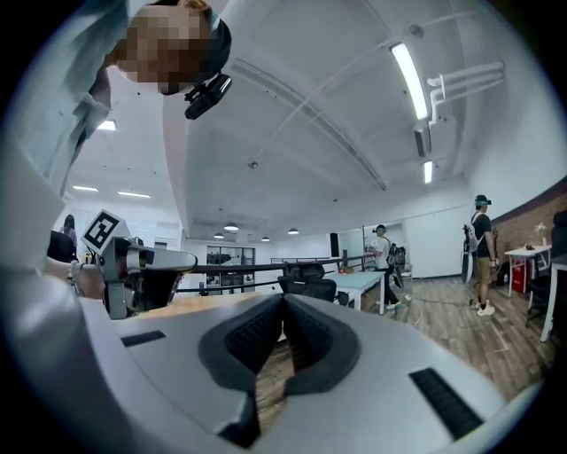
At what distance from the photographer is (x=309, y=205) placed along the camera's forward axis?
5660 mm

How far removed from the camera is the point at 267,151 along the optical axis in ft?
9.537

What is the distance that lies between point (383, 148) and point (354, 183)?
5.602ft

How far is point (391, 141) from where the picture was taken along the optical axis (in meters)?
2.210

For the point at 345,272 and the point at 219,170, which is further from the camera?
the point at 219,170

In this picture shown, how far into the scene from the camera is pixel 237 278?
7195 mm

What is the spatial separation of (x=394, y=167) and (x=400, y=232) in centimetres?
221.5

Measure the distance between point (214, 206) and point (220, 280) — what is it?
13.938 feet

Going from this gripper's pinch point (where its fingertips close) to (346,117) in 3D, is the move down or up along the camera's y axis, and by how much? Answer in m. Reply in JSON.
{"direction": "up", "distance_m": 2.038}

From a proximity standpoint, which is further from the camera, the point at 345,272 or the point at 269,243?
the point at 269,243

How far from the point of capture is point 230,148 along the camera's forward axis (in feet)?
8.917

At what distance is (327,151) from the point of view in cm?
289.8

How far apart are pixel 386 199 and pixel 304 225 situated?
3.616 m

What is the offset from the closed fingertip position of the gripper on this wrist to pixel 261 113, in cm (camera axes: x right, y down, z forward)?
(-41.3, -208.9, 187.7)

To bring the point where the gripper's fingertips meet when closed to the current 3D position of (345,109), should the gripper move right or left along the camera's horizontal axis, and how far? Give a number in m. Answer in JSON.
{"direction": "right", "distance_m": 1.055}

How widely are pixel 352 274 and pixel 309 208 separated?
428.1 centimetres

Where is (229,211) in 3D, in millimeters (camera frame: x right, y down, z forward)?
(-2447, -635, 5647)

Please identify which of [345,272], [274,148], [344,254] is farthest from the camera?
[344,254]

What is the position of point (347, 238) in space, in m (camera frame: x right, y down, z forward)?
(2.700, 0.531, 5.389)

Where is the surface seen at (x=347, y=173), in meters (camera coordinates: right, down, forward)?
(1.910, -1.593, 3.672)

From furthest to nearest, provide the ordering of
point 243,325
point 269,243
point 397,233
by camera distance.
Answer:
1. point 269,243
2. point 397,233
3. point 243,325

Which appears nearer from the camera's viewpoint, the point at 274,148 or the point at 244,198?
the point at 274,148

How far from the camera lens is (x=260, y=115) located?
6.638ft

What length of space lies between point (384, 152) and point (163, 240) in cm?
784.3

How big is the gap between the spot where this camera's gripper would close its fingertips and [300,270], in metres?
0.885

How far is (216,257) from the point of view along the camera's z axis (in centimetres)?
607.2

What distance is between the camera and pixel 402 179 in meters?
3.440
